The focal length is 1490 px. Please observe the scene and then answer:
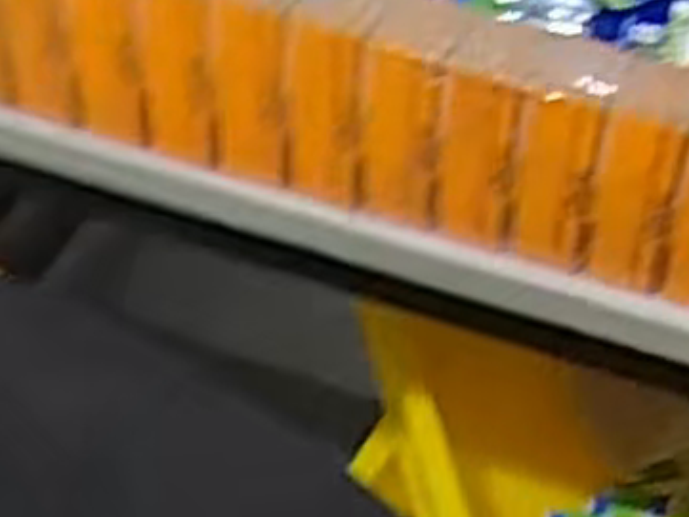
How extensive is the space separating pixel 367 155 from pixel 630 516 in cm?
46.1

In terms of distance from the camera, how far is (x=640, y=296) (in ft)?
2.399

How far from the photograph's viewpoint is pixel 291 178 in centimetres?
76.0

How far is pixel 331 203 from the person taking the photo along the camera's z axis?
762mm

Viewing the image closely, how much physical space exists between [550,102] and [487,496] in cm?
47.3

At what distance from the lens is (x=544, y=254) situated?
73.5cm

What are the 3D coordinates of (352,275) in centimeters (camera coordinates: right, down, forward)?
(0.4, 0.9, 78.7)

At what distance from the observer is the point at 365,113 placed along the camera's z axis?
71.2 cm

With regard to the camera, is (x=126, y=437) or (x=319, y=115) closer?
(x=126, y=437)

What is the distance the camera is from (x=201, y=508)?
0.619m

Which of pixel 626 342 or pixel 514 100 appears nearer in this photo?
pixel 514 100

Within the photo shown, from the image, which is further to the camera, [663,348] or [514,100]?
[663,348]

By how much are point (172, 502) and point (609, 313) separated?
0.248 metres

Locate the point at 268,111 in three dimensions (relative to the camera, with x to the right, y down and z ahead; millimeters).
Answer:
(-37, -72, 736)

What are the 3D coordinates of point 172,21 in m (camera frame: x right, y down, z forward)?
(-0.082, -0.114, 0.730)

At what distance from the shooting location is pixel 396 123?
71.0cm

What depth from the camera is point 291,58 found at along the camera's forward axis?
27.64 inches

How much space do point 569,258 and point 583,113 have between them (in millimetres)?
94

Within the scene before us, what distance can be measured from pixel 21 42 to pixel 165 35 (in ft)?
0.239

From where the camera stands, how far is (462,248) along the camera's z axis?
754 mm

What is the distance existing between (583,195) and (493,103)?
0.198ft
